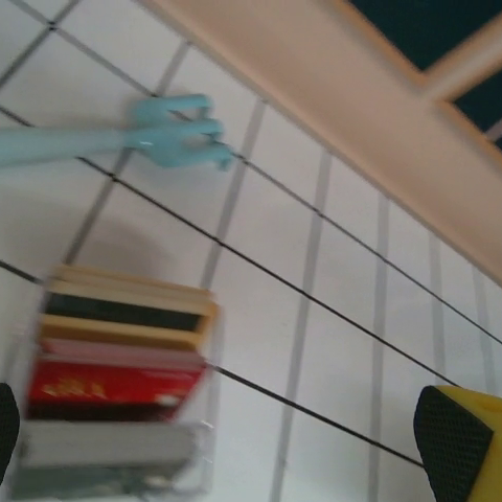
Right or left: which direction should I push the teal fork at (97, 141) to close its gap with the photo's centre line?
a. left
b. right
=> b
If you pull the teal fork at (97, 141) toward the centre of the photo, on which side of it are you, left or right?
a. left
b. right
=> b
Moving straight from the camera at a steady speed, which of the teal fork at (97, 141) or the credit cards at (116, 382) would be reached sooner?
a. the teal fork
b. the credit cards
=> b
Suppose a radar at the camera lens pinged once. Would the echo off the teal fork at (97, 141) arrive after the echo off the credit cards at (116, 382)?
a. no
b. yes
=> b
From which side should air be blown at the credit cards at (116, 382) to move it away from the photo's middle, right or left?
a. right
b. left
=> a
